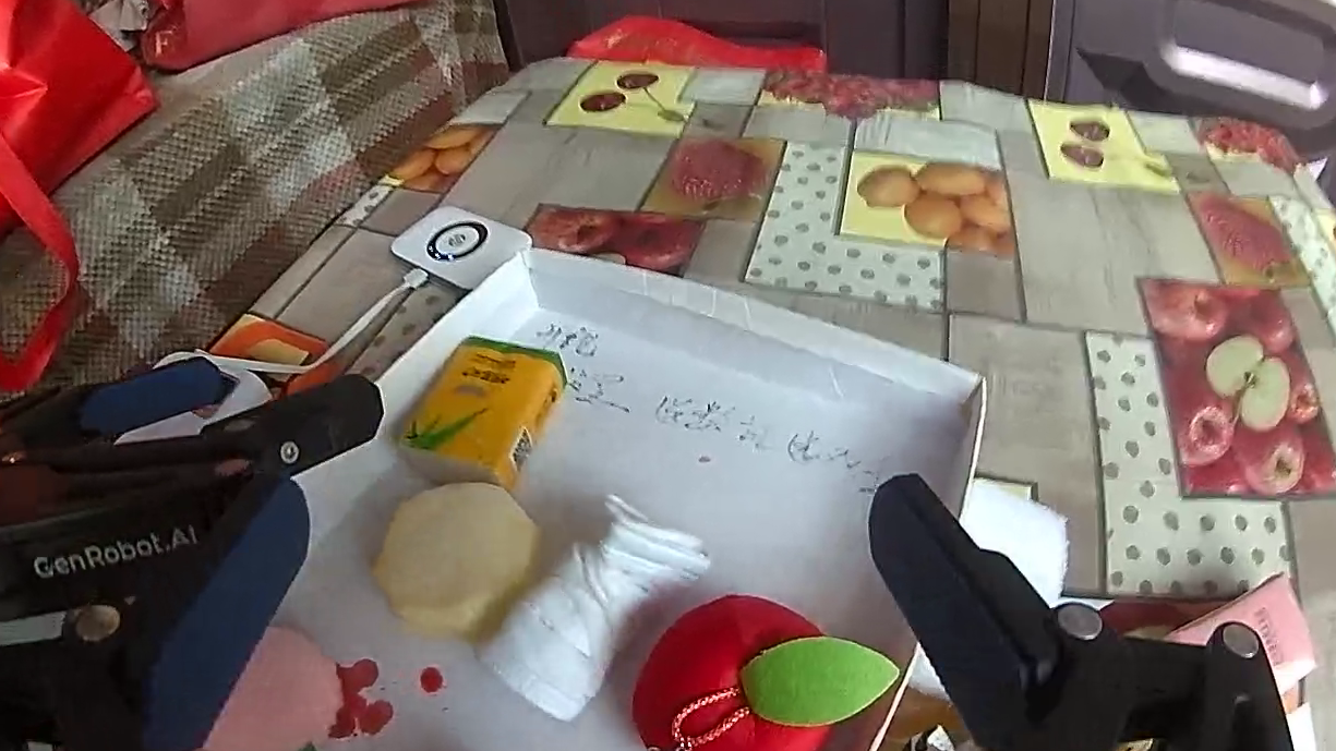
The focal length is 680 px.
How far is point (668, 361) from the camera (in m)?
0.340
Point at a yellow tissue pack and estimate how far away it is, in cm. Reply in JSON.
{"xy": [488, 408], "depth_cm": 29.9}
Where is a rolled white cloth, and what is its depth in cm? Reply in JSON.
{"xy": [586, 609], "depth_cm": 21.6}
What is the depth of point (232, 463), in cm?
12.0
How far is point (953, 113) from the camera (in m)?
0.478
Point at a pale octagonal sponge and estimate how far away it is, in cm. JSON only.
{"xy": [457, 560], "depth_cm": 24.4}
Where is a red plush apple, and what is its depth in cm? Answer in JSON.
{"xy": [733, 713], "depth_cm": 16.5}
